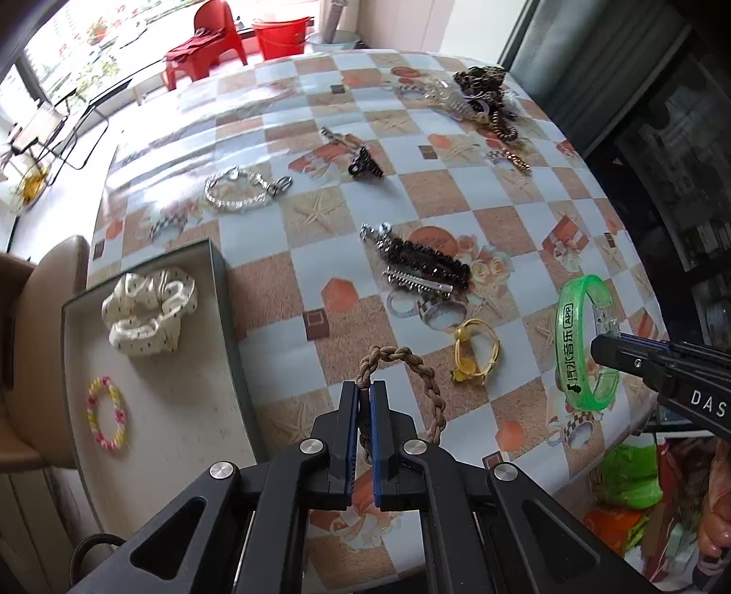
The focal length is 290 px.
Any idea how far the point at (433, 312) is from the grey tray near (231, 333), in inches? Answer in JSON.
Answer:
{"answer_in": 6.9}
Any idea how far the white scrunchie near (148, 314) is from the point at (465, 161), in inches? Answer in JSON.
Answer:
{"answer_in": 15.2}
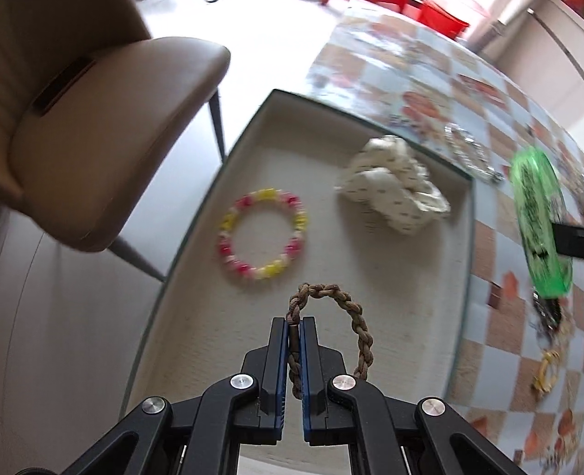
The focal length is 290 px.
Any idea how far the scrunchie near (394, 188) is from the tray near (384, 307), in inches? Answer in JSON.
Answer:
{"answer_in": 3.5}
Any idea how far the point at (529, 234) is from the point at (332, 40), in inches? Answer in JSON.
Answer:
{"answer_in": 14.3}
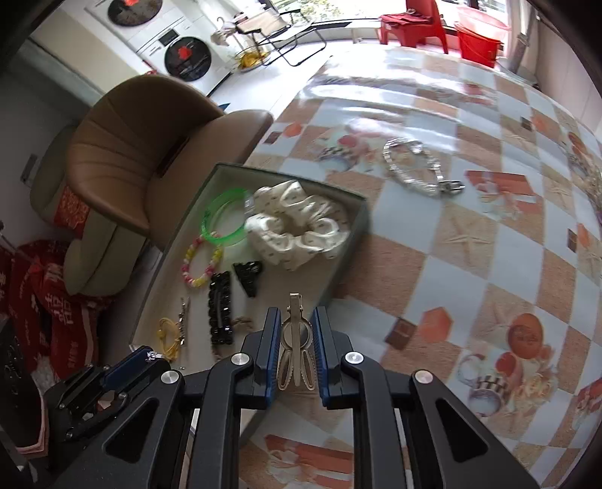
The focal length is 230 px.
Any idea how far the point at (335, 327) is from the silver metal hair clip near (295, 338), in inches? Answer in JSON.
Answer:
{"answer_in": 3.4}
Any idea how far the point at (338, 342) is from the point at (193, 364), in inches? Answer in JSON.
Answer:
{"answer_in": 8.9}
